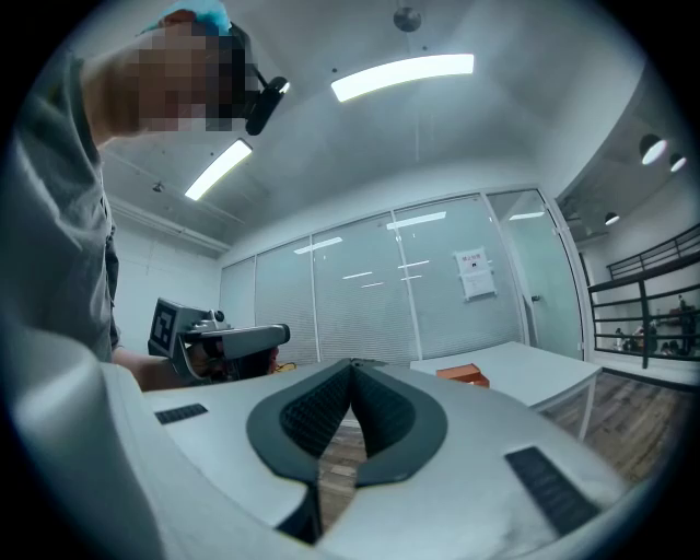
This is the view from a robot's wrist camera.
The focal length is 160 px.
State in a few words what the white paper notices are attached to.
the glass partition
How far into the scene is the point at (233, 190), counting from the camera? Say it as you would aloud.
two hundred forty-four centimetres
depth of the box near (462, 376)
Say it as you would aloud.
seventy-four centimetres
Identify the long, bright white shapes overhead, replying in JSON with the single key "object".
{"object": "ceiling lights"}
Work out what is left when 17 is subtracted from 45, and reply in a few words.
28 is left
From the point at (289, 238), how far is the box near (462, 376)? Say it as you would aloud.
two hundred forty-five centimetres
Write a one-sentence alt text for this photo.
A fisheye view from a gripper shows a person with a pixelated face holding a grey device in a bright room with glass partitions.
